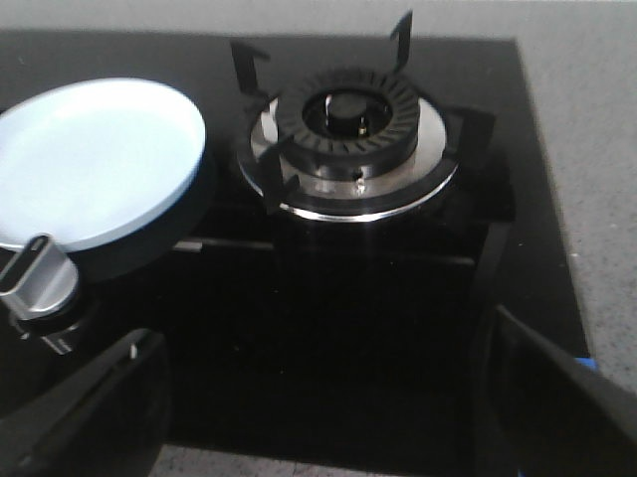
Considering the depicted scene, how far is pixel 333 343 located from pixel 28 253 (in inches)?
7.18

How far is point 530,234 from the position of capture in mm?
324

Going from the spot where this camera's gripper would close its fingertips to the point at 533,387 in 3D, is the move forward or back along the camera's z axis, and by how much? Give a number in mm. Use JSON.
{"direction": "back", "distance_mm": 23}

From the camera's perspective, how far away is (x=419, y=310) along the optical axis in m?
0.29

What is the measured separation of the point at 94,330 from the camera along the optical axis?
0.29 metres

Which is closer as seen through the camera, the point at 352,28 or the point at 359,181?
the point at 359,181

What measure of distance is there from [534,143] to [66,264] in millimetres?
343

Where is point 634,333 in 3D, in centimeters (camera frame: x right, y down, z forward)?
(18.3, 6.1, 28.3)

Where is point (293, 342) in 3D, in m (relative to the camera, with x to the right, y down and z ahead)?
(-0.013, 0.066, 0.282)

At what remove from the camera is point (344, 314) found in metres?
0.29

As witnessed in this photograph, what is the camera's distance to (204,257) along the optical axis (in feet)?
1.06

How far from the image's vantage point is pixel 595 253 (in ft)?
1.05

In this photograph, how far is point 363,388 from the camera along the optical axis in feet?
0.86

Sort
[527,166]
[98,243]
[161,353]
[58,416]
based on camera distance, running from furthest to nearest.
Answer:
[527,166]
[98,243]
[161,353]
[58,416]

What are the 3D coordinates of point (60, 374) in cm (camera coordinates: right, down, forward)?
(-14.3, 8.2, 27.7)

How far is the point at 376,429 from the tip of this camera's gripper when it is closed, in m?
0.15

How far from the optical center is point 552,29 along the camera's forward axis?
504mm

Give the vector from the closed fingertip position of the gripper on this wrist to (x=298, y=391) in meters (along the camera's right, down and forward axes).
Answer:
(-0.012, 0.056, 0.147)

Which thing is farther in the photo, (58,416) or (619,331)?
(619,331)

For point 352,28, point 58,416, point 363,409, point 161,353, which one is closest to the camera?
point 58,416

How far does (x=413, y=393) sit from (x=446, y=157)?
17.3 centimetres

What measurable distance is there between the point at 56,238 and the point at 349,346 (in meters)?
0.20

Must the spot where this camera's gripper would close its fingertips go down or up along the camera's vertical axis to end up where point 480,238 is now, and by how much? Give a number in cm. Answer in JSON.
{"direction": "up", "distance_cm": 2.5}

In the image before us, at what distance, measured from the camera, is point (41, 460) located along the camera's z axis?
68 millimetres

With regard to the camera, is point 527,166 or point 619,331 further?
point 527,166

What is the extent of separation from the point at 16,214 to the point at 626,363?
15.55 inches

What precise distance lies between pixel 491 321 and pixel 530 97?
23.1cm
